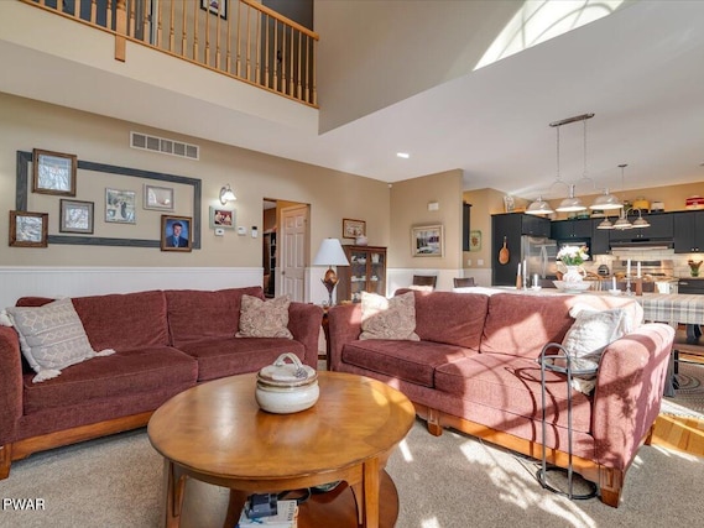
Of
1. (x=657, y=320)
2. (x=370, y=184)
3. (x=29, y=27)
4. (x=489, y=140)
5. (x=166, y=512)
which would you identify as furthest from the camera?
(x=370, y=184)

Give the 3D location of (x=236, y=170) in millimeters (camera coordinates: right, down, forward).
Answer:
(-1579, -1290, 5052)

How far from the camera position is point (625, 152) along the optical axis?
5.19m

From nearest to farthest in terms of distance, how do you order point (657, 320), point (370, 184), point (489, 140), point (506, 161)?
1. point (657, 320)
2. point (489, 140)
3. point (506, 161)
4. point (370, 184)

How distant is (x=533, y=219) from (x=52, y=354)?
757 centimetres

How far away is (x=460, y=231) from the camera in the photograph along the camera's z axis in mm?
6022

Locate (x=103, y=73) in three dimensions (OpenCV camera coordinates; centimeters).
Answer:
(-209, -160, 308)

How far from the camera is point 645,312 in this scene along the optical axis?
3.23 metres

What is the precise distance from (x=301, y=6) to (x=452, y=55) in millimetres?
4127

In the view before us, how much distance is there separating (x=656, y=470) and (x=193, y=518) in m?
2.33

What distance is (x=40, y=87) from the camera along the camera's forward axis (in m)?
3.34

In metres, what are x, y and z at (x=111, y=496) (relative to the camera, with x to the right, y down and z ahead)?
(-1.12, 1.08, 1.71)

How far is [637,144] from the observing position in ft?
15.8

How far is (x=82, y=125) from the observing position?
388cm

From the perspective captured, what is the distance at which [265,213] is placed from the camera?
8.87m

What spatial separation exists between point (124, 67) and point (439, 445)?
150 inches

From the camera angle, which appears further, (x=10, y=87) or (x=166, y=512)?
(x=10, y=87)

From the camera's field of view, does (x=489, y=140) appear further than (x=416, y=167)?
No

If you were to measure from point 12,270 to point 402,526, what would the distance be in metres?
4.13

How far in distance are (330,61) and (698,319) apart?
4.48 meters

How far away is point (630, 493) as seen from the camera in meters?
1.78

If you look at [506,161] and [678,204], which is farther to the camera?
[678,204]

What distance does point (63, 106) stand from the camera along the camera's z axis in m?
3.77
